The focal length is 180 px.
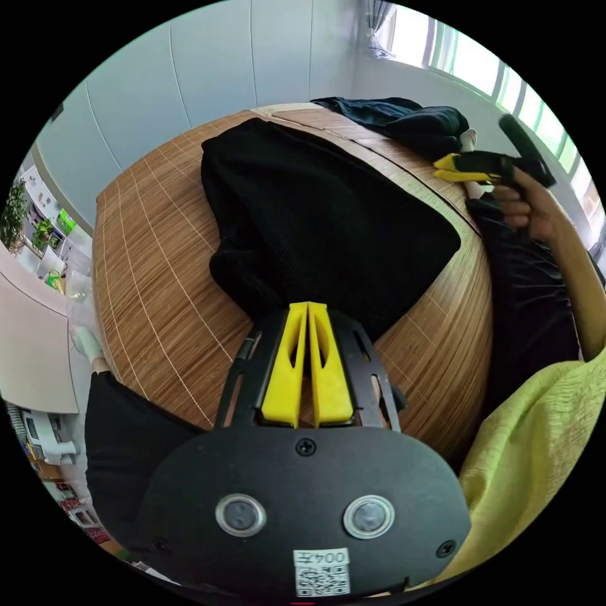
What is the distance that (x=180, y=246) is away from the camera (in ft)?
0.856

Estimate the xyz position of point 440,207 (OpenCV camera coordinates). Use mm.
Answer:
(347, -260, 336)

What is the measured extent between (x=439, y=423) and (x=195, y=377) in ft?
1.193

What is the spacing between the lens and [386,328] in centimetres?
20.3

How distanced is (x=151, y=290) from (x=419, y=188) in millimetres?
646

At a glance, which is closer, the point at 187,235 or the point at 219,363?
the point at 219,363

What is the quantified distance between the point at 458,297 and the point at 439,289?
0.049m

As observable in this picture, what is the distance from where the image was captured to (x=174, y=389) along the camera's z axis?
18.9 cm

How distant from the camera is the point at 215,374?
0.655 feet

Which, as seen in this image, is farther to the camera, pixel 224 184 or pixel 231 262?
pixel 224 184

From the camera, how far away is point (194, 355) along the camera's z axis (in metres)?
0.205

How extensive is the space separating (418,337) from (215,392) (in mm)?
289

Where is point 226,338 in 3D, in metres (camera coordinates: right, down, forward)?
(-0.102, 0.038, 0.216)

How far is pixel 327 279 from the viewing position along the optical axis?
0.629 ft

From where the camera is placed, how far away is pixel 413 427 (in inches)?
7.65

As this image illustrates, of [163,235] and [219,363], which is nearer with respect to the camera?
[219,363]

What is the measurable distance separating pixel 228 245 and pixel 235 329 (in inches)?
4.47

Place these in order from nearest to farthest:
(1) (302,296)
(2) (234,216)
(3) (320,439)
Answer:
(3) (320,439)
(1) (302,296)
(2) (234,216)

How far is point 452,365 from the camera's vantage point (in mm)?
220

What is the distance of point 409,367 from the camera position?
0.217 meters

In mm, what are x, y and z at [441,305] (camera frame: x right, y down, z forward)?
(227, -4, 246)

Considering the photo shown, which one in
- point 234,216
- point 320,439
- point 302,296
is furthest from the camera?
point 234,216

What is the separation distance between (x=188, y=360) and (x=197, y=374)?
23mm
